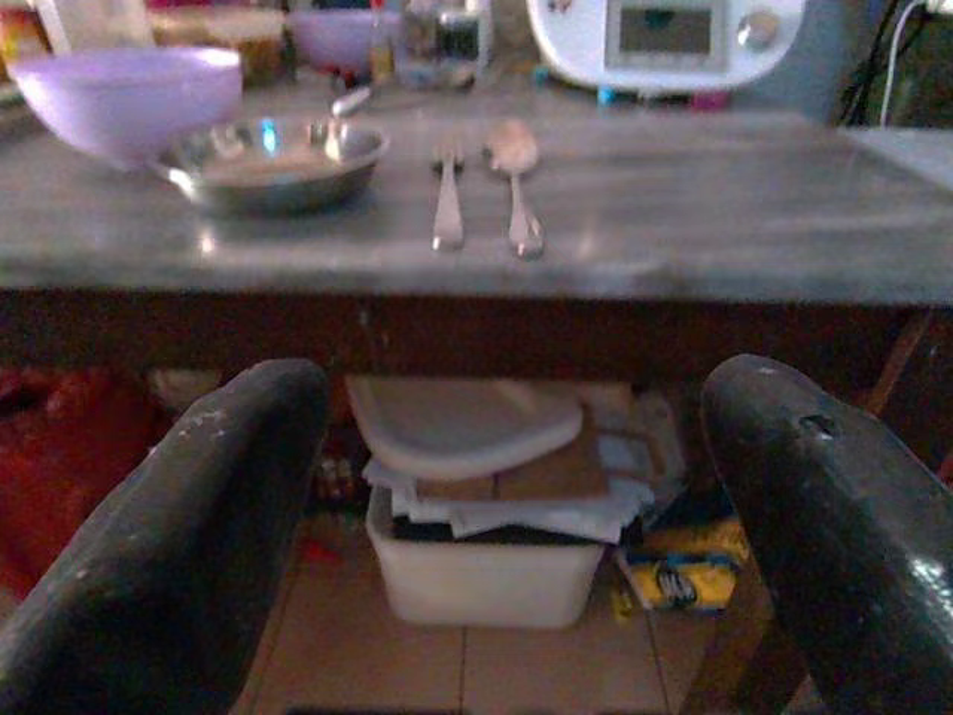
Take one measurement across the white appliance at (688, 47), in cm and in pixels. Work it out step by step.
Actual span ~ 23.8 cm
Edges: (541, 47), (789, 47)
Apparent span = 789 - 541 = 248 px
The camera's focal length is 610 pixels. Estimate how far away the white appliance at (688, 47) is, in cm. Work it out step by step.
Depth = focal length * actual span / apparent span = 610 * 23.8 / 248 = 58.5 cm
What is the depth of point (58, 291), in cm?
30.6
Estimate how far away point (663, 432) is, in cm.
83.3
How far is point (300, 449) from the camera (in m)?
0.087
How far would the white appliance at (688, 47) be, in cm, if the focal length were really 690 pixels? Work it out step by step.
Depth = focal length * actual span / apparent span = 690 * 23.8 / 248 = 66.2 cm
